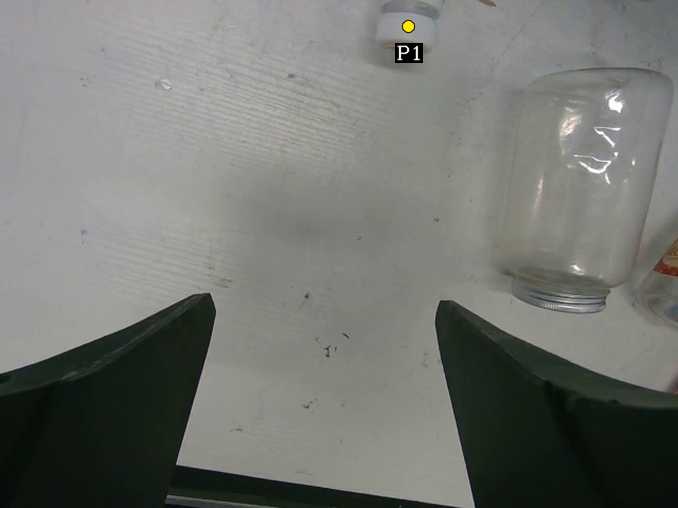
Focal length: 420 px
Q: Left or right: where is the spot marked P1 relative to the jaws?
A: Right
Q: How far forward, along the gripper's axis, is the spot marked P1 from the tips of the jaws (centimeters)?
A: 16.2cm
